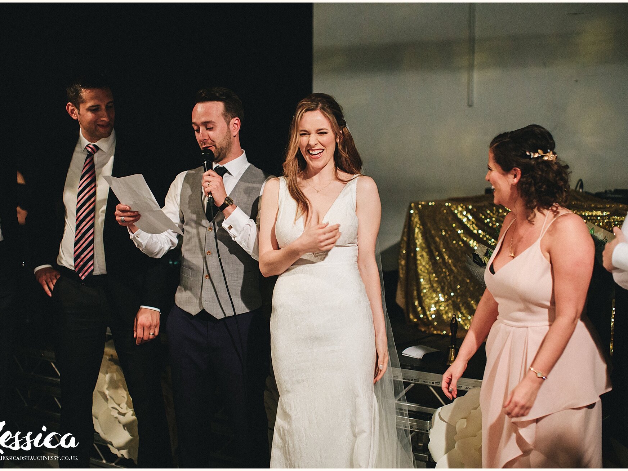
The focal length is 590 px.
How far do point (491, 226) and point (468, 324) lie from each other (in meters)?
0.74

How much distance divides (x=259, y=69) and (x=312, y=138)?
2.04m

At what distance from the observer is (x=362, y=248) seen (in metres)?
2.38

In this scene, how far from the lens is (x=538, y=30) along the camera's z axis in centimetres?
518

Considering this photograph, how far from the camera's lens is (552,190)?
2.08 metres

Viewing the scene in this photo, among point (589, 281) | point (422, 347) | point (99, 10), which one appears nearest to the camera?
point (589, 281)

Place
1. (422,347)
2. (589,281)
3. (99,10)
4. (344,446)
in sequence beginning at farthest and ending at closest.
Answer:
(99,10)
(422,347)
(344,446)
(589,281)

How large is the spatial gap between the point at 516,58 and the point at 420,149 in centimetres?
118

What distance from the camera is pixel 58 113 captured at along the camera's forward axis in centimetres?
365

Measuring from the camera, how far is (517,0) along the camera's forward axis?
8.08 feet

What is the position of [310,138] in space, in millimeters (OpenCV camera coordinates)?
(-15, -394, 2373)

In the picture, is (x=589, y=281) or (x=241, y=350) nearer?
(x=589, y=281)

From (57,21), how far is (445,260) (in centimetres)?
313

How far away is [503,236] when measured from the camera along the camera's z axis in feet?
7.46

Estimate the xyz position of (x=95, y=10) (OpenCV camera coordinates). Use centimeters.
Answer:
(-142, -146, 380)

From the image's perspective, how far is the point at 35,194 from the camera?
9.64ft

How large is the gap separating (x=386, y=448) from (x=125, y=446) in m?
1.58

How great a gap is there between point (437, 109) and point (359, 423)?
3.97m

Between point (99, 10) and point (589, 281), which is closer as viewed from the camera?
point (589, 281)

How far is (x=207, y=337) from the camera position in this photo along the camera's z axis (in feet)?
8.58

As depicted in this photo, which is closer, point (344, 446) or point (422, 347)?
point (344, 446)

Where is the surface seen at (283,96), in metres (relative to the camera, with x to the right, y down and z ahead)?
(-0.23, -1.04, 4.39)

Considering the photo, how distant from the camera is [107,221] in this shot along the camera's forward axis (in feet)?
9.29
